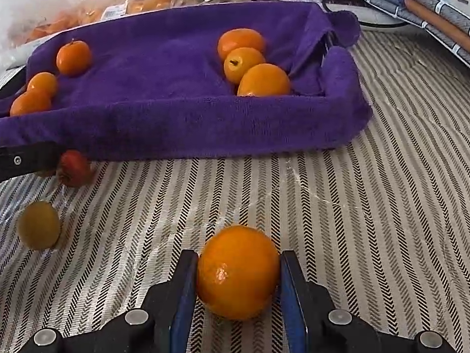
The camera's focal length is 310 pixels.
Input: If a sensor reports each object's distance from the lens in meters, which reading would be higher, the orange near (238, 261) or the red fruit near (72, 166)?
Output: The red fruit
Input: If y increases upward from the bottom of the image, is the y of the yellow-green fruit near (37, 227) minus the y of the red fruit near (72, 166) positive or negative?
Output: Negative
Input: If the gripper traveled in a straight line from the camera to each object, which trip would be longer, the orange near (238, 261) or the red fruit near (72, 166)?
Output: The red fruit
